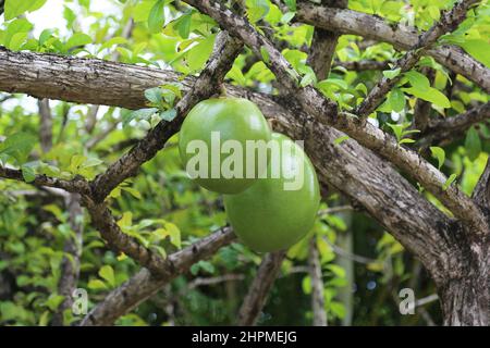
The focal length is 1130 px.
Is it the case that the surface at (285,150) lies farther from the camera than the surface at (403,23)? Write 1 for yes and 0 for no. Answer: 0
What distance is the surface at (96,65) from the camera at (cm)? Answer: 173
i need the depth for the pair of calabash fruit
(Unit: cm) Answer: 164
